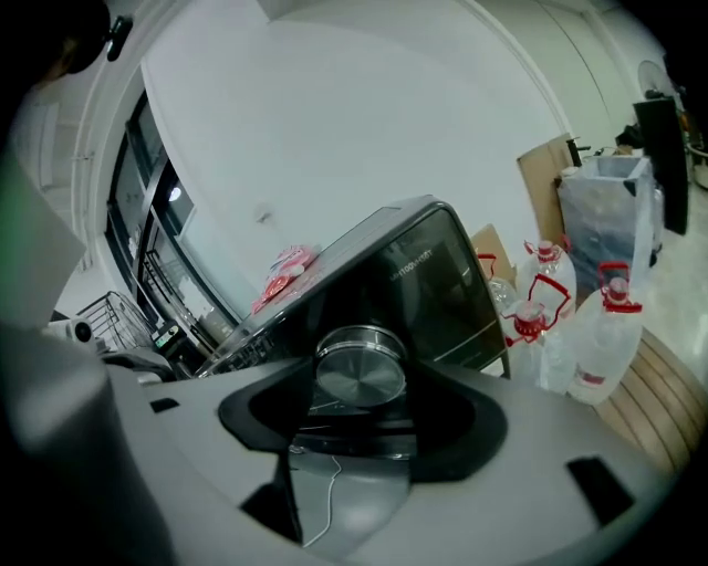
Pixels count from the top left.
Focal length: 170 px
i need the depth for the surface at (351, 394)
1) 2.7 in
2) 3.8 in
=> 2) 3.8 in
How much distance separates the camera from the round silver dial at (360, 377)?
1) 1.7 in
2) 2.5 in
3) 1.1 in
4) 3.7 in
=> 4) 3.7 in
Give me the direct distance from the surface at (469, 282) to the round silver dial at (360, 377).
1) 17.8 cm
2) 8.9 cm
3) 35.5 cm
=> 2) 8.9 cm
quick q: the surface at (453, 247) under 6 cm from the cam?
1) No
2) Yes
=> 1) No
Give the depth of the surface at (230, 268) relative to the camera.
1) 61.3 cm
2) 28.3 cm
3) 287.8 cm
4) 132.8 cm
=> 4) 132.8 cm
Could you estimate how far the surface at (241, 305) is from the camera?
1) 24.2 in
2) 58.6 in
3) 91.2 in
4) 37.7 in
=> 2) 58.6 in
